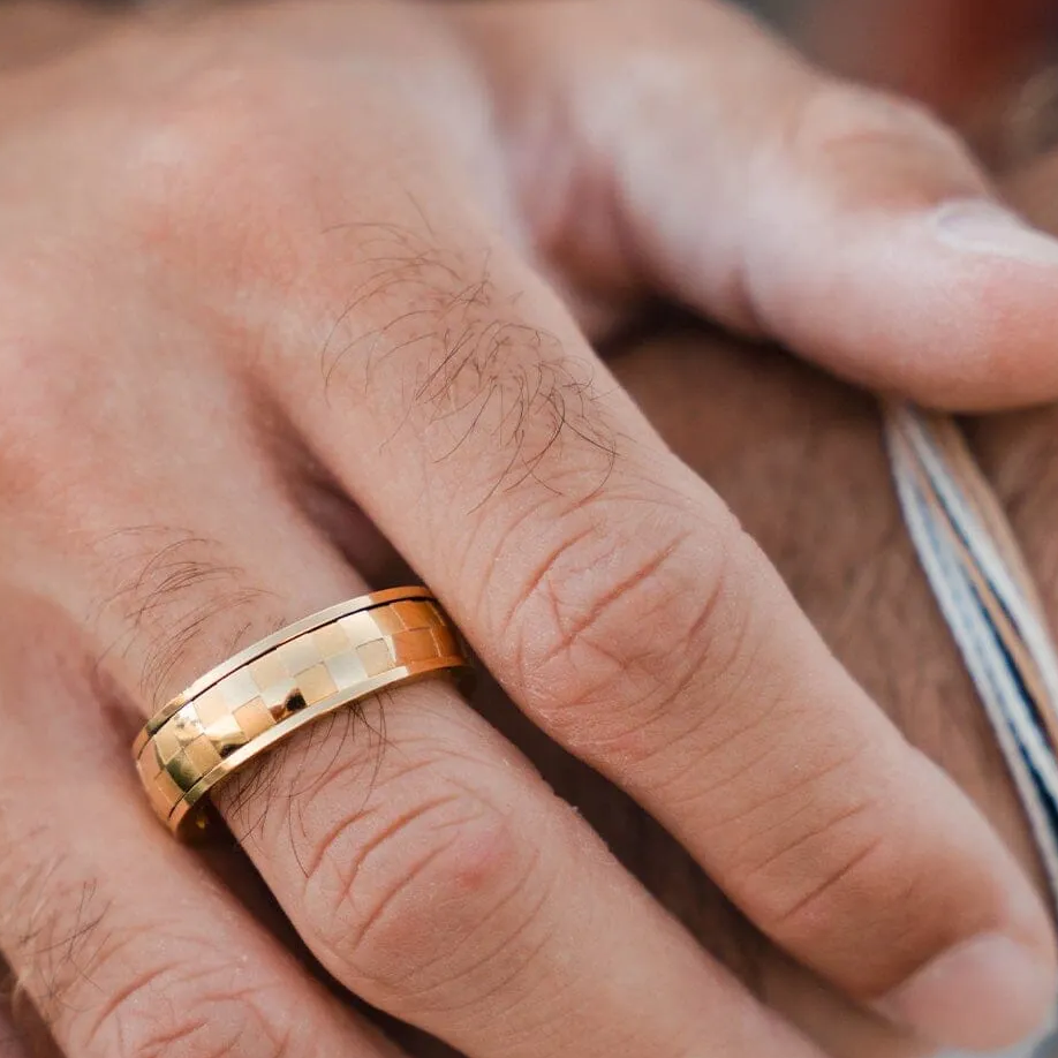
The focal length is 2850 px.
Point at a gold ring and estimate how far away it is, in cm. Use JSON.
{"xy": [286, 690], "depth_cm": 18.2}
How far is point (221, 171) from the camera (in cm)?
20.0
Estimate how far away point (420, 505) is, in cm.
18.6
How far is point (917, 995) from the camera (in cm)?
19.8
